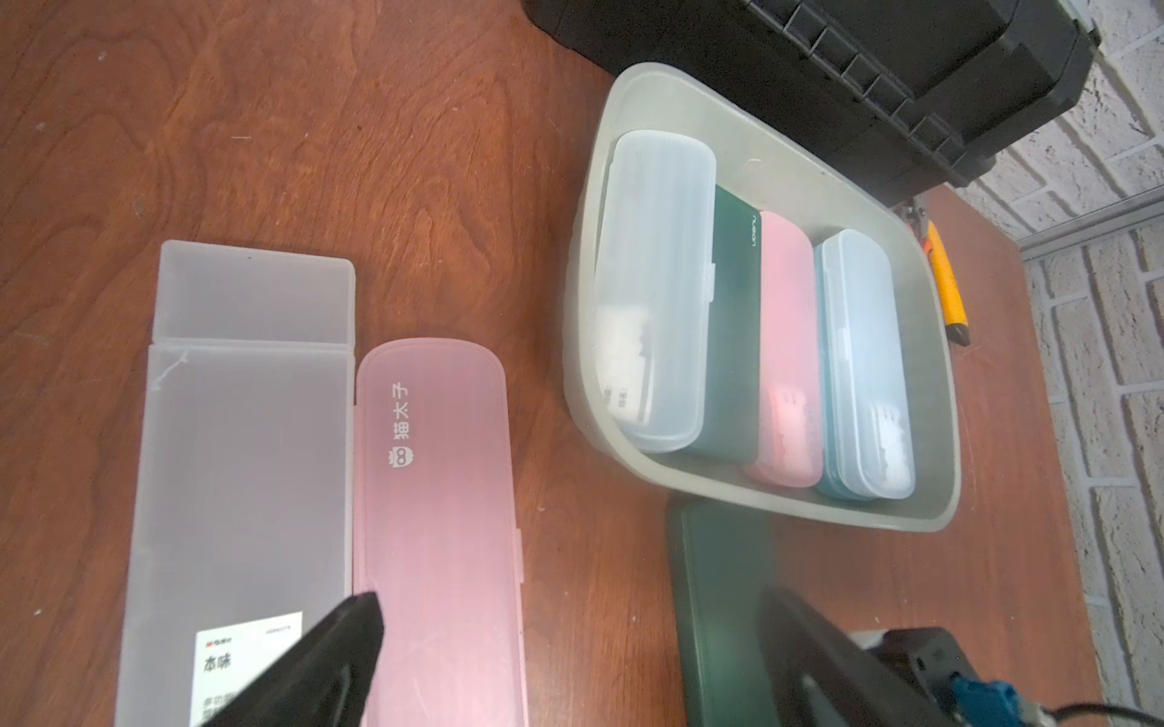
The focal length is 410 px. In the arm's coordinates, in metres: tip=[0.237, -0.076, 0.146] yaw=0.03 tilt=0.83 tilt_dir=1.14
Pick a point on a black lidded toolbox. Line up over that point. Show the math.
Black lidded toolbox: pixel (881, 75)
Going straight down, the gripper lands at: (465, 544)
Offset right in the image ≈ 0.254 m
Offset up in the image ≈ 0.291 m
Image right, in the arm's axes = (cos(yaw), sin(yaw)) = (cos(0.03), sin(0.03)) = (1.000, 0.030)
Image up, in the arm's axes = (-sin(yaw), cos(yaw)) = (-0.030, 1.000)
Move = offset right * image right + offset up * image up = 0.254 * (1.000, 0.030) + 0.291 * (-0.030, 1.000) = (0.245, 0.299) m
Target = tip + move = (0.237, -0.076) + (0.245, 0.299) = (0.482, 0.223) m
Length of the move = sqrt(0.245^2 + 0.299^2) = 0.387 m
Lined up to begin with (within 0.02 m)? 0.387 >= 0.02, so no
